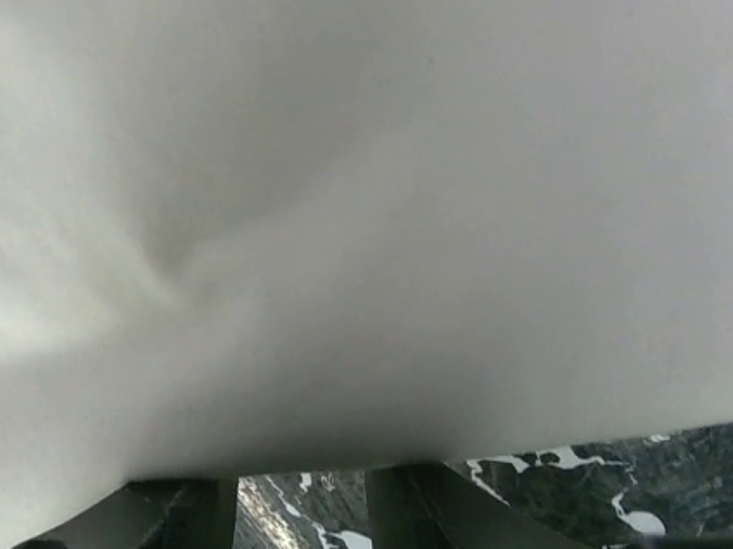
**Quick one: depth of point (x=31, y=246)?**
The depth is 12.8 centimeters.

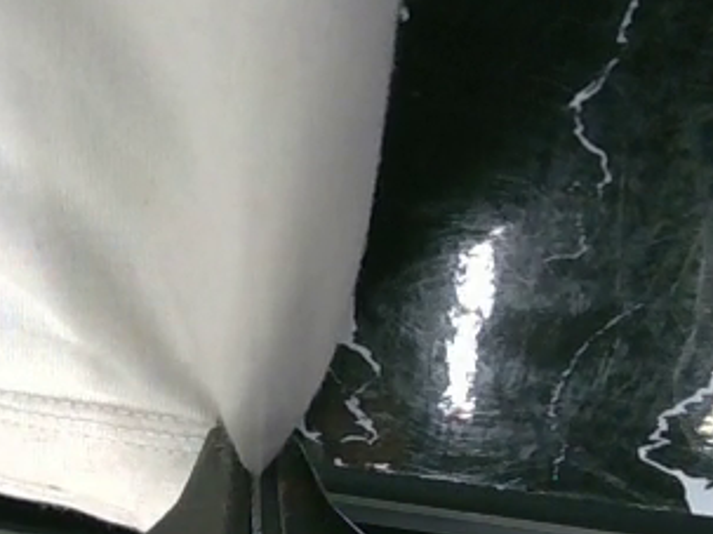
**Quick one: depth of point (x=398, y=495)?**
The depth is 15.9 centimeters.

